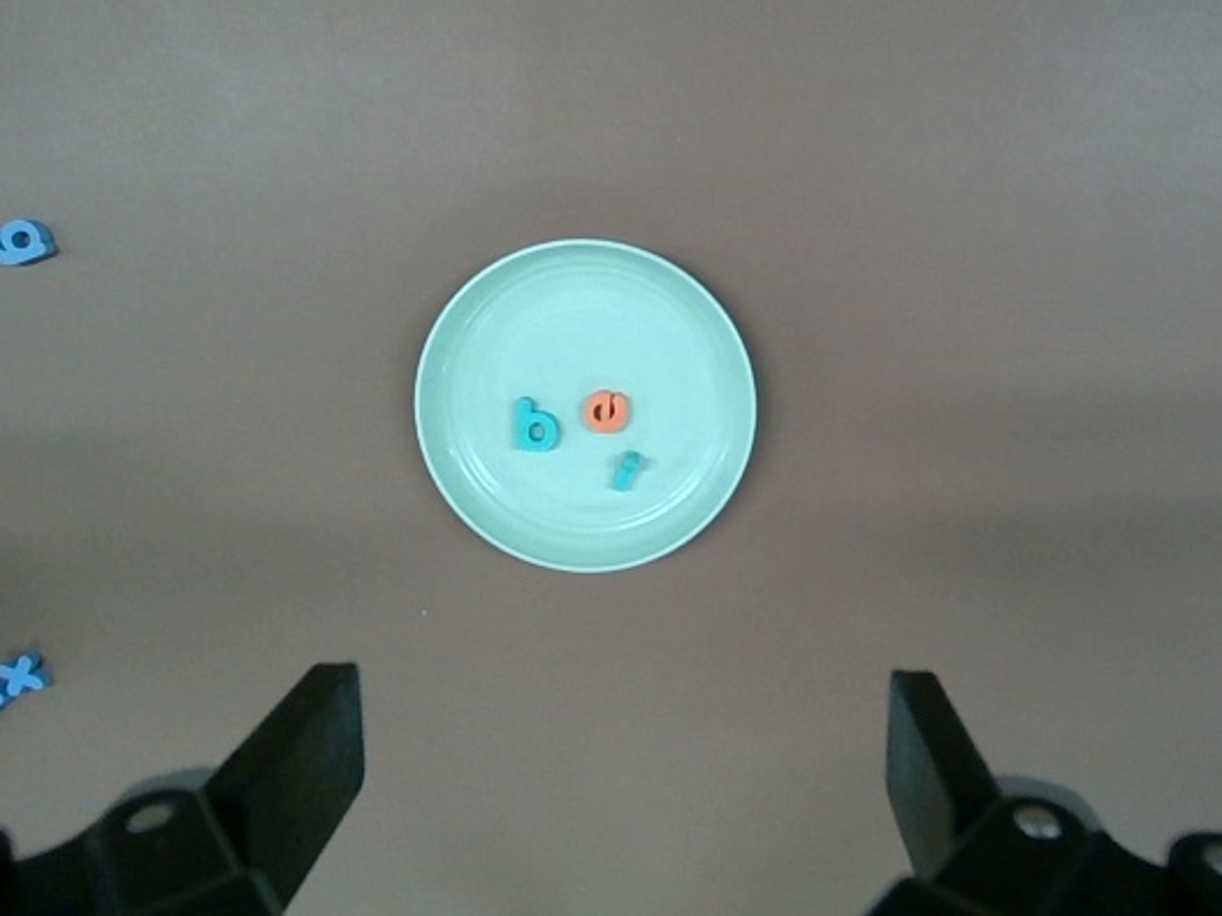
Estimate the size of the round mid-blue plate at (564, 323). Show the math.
Physical size ≈ 19.7 cm
Edge pixels: (416, 405), (754, 405)
Size in pixels = 754 − 416 = 338 px
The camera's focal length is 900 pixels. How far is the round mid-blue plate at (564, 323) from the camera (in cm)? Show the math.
Depth = focal length × physical size / size in pixels = 900 × 19.7 / 338 = 52.5 cm
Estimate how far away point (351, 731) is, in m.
0.147
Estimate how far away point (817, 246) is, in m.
0.527
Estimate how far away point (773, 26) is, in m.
0.507
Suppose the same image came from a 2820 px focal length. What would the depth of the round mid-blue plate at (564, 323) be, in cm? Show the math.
Depth = focal length × physical size / size in pixels = 2820 × 19.7 / 338 = 164.4 cm
